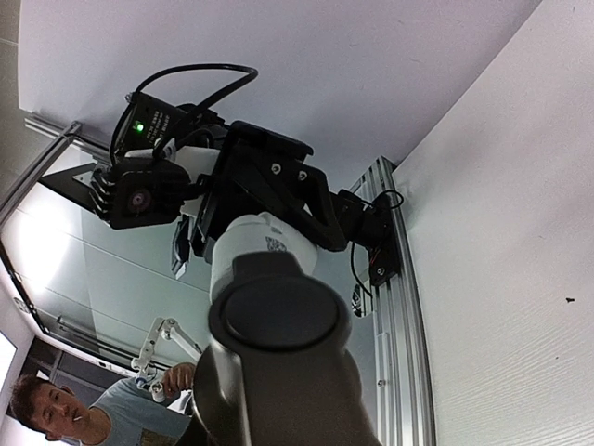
between the point at (134, 76) and the point at (115, 281) which is further from camera
A: the point at (134, 76)
B: the point at (115, 281)

B: the point at (115, 281)

Give me the range from the camera to the point at (562, 139).
A: 29.8 centimetres
B: 18.2 centimetres

A: 29.8 centimetres

The point at (172, 96) or the point at (138, 183), which one's closer?
A: the point at (138, 183)
B: the point at (172, 96)

A: the point at (138, 183)

Which is further off, the point at (538, 142) or the point at (257, 23)?
A: the point at (257, 23)
B: the point at (538, 142)

A: the point at (257, 23)

Checking: how far is the point at (138, 183) from the point at (562, 139)?
A: 46.2 centimetres
B: 21.1 centimetres

A: 46.2 centimetres

